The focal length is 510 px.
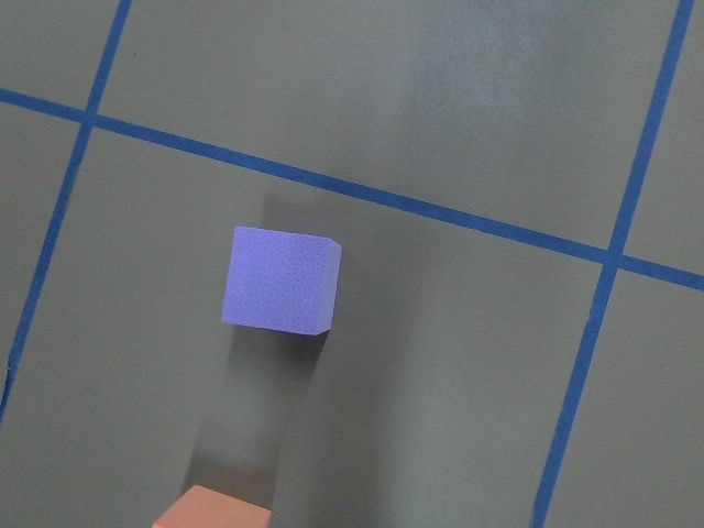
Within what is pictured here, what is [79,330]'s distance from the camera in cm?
38.6

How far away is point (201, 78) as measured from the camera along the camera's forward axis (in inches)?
15.20

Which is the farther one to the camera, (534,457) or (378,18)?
(378,18)

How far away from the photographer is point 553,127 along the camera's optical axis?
1.178 feet

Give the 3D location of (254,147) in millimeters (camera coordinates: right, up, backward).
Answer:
(-73, 85, -380)

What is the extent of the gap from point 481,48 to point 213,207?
0.23 meters

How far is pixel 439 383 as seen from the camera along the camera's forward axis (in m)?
0.36

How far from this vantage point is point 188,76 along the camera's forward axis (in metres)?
0.39

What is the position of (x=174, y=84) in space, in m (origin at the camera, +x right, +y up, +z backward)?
(-0.136, 0.136, -0.388)

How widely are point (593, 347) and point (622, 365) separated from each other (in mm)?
23

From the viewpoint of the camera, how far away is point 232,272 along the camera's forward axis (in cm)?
31.6

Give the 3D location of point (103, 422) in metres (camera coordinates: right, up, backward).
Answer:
(-0.187, -0.121, -0.382)

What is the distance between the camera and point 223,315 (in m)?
0.32

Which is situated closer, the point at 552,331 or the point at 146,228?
the point at 552,331

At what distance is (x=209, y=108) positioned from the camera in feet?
1.26

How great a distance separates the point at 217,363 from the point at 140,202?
0.444 ft

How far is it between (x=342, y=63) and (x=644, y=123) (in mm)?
218

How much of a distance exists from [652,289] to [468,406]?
0.493 ft

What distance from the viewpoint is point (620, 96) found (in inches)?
13.99

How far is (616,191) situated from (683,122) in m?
0.07
